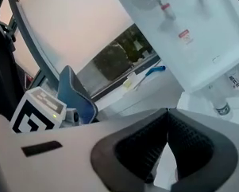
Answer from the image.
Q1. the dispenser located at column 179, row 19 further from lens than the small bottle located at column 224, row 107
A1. No.

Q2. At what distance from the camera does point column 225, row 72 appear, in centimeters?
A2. 27.0 centimeters.

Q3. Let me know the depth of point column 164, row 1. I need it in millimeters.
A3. 216 millimeters.

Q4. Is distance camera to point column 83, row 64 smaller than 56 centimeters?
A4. No.

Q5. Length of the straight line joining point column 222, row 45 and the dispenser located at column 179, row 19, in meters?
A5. 0.167 meters.

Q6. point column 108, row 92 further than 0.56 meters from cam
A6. Yes.

